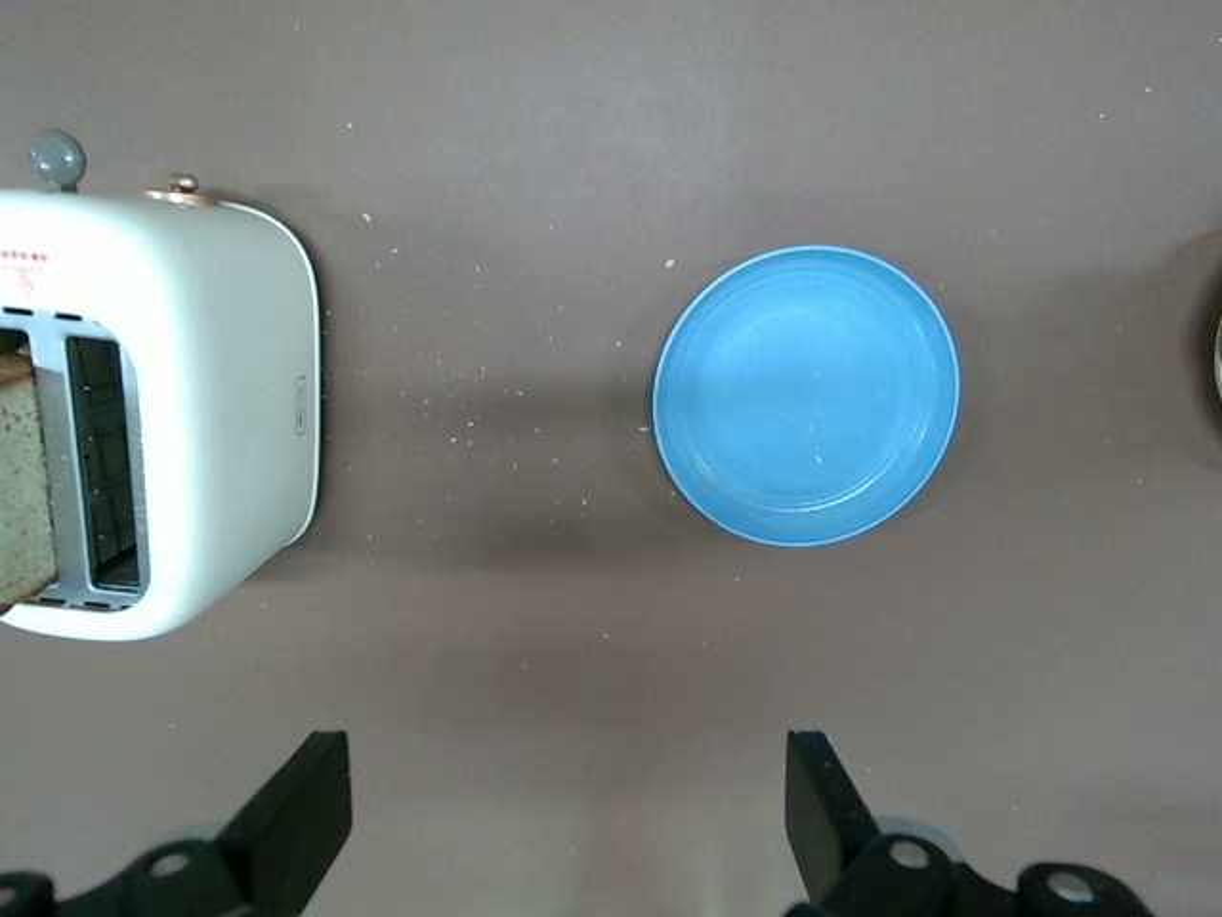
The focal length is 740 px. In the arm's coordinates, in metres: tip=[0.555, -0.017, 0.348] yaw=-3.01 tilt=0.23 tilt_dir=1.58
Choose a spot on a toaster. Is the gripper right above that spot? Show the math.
Toaster: at (159, 310)
Spot straight below the gripper: (616, 393)
Offset right in the picture: about -0.201 m
Offset up in the picture: about 0.078 m
Picture right, in the arm's axes = (cos(yaw), sin(yaw)) = (cos(-3.01), sin(-3.01)) = (-0.991, -0.131)
Picture up, in the arm's axes = (-sin(yaw), cos(yaw)) = (0.131, -0.991)
Move = offset right * picture right + offset up * picture up = -0.201 * (-0.991, -0.131) + 0.078 * (0.131, -0.991) = (0.209, -0.051) m
New position = tip + move = (0.555, -0.017) + (0.209, -0.051) = (0.764, -0.068) m
Length of the move = sqrt(0.209^2 + (-0.051)^2) = 0.215 m
Lined up (within 0.02 m)? 0.215 >= 0.02, so no
